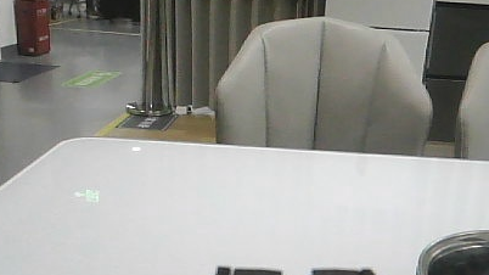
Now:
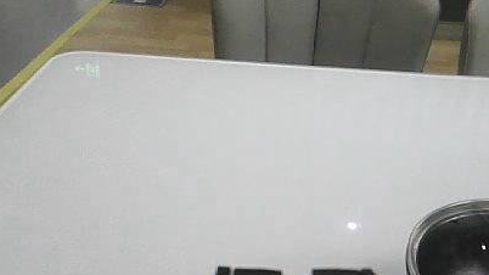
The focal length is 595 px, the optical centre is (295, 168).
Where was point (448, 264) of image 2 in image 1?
out of view
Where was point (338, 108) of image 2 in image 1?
[340, 182]
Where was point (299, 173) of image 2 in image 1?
[303, 233]
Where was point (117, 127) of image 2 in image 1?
[122, 195]
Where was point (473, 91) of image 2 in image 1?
[471, 170]
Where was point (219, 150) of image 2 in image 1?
[223, 214]
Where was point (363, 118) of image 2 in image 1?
[364, 190]
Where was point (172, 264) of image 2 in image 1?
out of view
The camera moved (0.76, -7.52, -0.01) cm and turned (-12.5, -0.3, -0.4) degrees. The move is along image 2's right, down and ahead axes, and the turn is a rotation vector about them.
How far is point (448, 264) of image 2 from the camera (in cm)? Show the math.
In image 1: out of view, so can't triangulate
Estimated depth ≈ 39.1 cm
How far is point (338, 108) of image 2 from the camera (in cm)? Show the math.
In image 1: (340, 182)
Lens distortion: small
With the camera's turn undone = (340, 182) rotated by (12.5, 0.3, 0.4) degrees = (344, 51)
Parallax in y = 51 - 108 = -57 px
Pixels from centre = 51 - 168 = -117 px
Depth = (focal length × move down - pixels from centre × move ahead) / parallax = (595 × (-7.52) - (-117) × (-0.01)) / (-57) = (-4474.4 - 1.17) / (-57) = -4475.57 / (-57) = 78.5 cm
